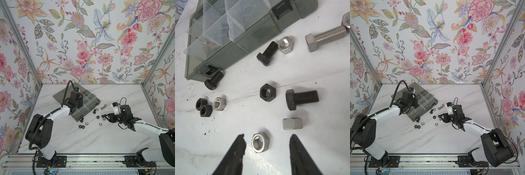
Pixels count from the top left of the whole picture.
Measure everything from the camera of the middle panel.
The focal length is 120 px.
1. Moving forward 20 mm along where it's aimed, does the hand stay short of the silver nut located at [260, 142]?
A) No B) Yes
B
2. What translation, sideways and vertical only, points the jaws at the silver nut located at [260, 142]?
A) left 6 mm, then down 83 mm B) left 6 mm, then up 83 mm
A
